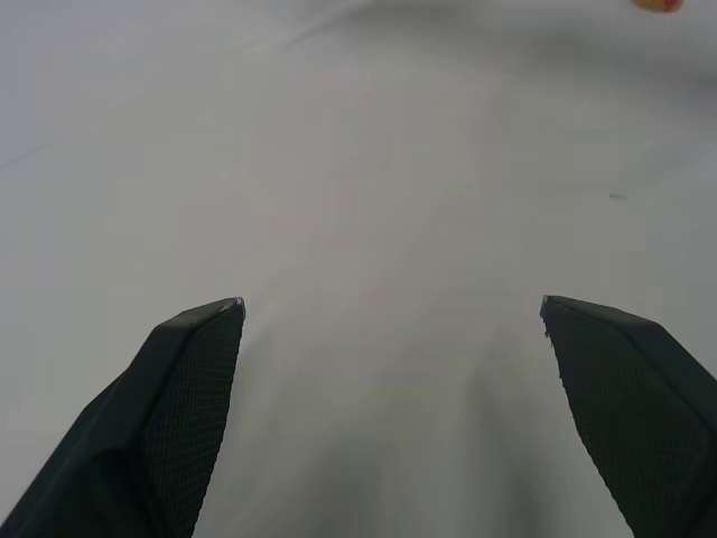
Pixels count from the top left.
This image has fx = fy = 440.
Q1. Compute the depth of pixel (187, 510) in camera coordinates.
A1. Maybe 67 millimetres.

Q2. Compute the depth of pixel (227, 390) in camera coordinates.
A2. Maybe 89 millimetres.

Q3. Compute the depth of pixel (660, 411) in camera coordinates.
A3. Maybe 63 millimetres.

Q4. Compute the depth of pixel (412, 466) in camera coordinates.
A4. Maybe 129 millimetres.

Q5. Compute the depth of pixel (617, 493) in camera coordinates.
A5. Maybe 73 millimetres.

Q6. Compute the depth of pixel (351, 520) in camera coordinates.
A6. Maybe 115 millimetres.

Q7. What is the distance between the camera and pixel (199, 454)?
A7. Estimated at 72 millimetres.

